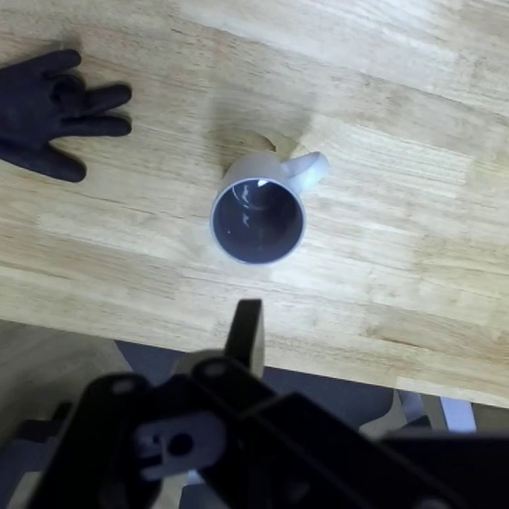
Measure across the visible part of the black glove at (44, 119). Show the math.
Actual span ≈ 10.9 cm
Endpoints: (14, 164), (74, 76)
Span in pixels = √((74 - 14)² + (164 - 76)²) = 107 px
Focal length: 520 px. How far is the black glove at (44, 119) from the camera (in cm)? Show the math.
Distance from the camera = focal length × actual span / span in pixels = 520 × 10.9 / 107 = 53.0 cm
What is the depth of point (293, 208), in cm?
50.6
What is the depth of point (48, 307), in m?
0.61
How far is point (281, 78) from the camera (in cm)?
52.9
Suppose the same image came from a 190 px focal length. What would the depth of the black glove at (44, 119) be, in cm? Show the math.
Distance from the camera = focal length × actual span / span in pixels = 190 × 10.9 / 107 = 19.4 cm
